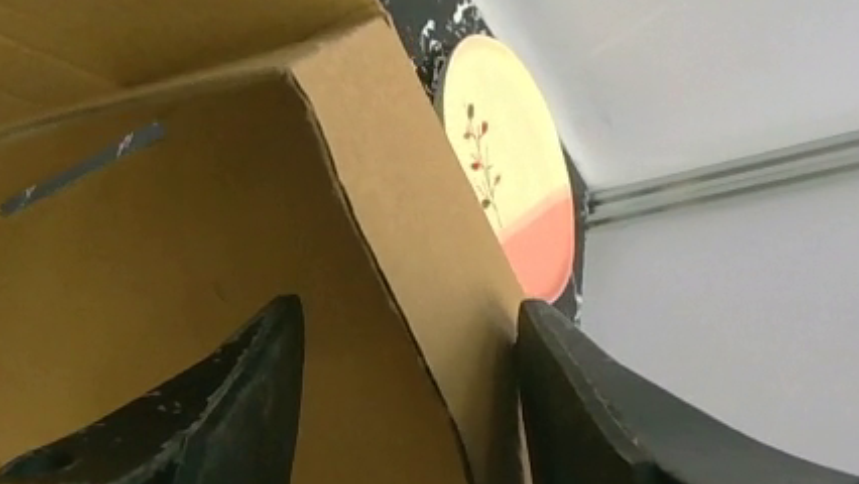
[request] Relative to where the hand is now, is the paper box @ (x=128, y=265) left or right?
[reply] The answer is left.
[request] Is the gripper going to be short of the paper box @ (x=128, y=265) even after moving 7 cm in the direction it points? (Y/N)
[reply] N
